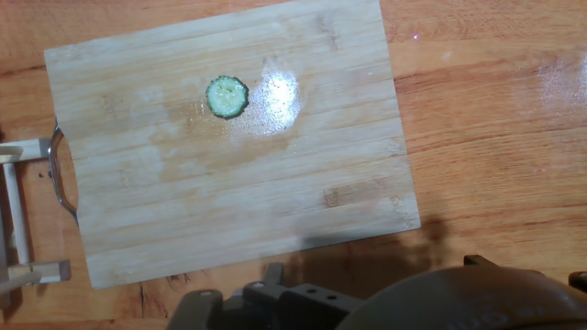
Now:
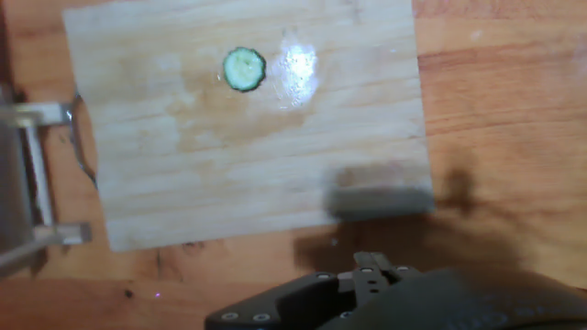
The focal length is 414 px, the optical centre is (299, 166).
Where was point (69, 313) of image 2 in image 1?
out of view
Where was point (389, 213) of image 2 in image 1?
[377, 231]
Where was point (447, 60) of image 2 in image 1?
[421, 81]
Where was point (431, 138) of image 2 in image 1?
[412, 156]
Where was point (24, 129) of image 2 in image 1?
[2, 167]
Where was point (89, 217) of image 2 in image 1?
[68, 255]
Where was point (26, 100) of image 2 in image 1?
[4, 137]
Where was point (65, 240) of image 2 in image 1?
[42, 279]
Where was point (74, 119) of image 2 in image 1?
[53, 154]
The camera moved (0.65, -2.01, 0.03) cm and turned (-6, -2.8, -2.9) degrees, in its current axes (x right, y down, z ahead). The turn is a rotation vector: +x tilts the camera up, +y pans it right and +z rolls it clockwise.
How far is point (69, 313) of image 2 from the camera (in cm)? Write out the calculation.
Same point in image 1: out of view, so can't triangulate
Depth by eye ≈ 46.3 cm
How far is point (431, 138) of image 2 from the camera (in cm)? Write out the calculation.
Same point in image 1: (412, 156)
Lens distortion: small
Corrected for the turn = (412, 156) rotated by (6, 2.8, 2.9) degrees = (436, 118)
Shift in y = 118 - 138 = -20 px
Pixels from centre = 118 - 166 = -48 px
Depth = (focal length * move down - pixels from centre * move ahead) / shift = (414 * (-2.01) - (-48) * 0.03) / (-20) = (-832.14 - (-1.44)) / (-20) = -830.7 / (-20) = 41.5 cm
